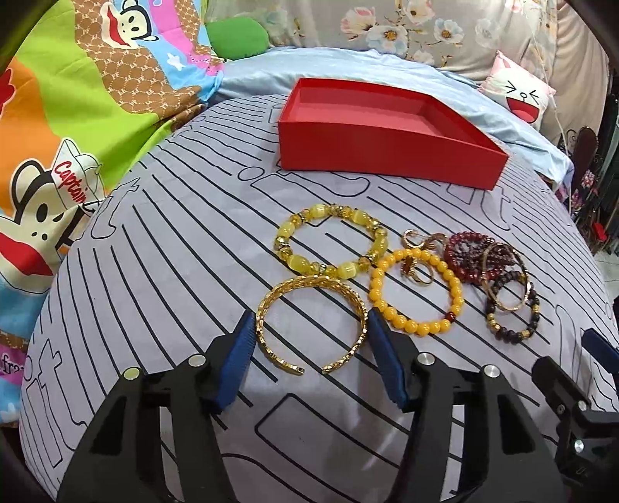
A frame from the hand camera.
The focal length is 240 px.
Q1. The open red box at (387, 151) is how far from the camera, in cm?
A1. Roughly 19.0 cm from the viewpoint.

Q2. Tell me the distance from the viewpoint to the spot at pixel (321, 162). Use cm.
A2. 20.3 cm or so.

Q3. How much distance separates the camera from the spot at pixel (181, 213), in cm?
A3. It's 17.8 cm away.

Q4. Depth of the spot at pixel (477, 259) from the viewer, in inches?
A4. Depth: 5.6 in.

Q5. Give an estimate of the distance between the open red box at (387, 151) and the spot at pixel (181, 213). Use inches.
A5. About 7.3 in.

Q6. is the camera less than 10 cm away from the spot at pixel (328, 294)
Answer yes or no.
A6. no

